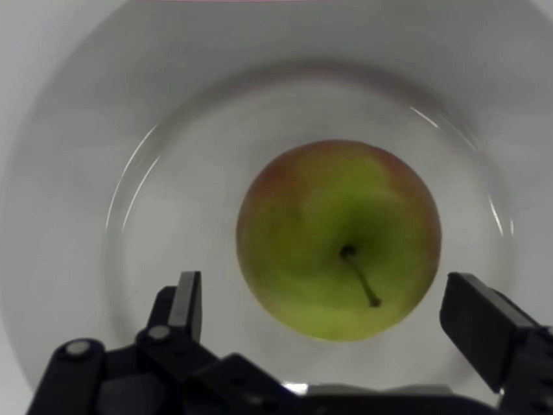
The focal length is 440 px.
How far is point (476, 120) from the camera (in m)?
0.181
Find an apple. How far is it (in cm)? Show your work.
Position in the image: (340, 234)
Opposite edges: (236, 241), (440, 241)
Size in the image = 440 - 236 = 204 px
Real size: about 6.4 cm
Depth = focal length * real size / size in the image = 440 * 6.4 / 204 = 13.8 cm
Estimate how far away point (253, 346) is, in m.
0.207
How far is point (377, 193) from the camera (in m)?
0.130
